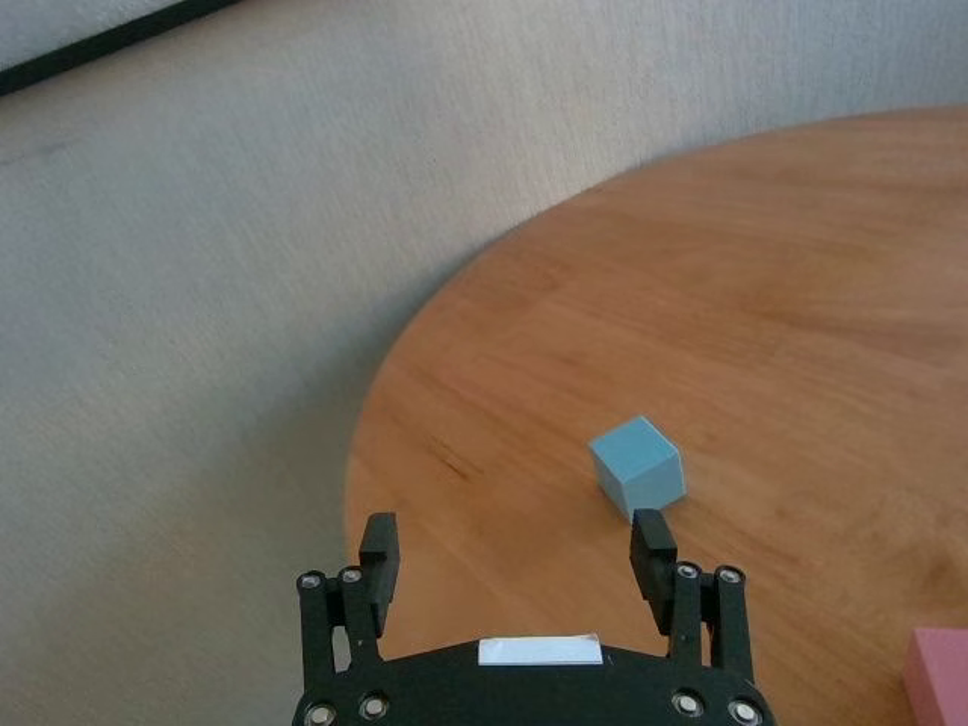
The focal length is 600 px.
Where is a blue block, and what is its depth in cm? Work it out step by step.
Pixel: (636, 468)
Edges: (618, 426), (660, 508)
Size in pixels = sqrt((660 - 618)**2 + (508 - 426)**2) = 92 px
True size ~ 4.2 cm
Distance = focal length * true size / size in pixels = 600 * 4.2 / 92 = 27.4 cm
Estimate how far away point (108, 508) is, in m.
0.534
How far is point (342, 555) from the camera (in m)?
0.667
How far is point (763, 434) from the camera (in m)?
0.289
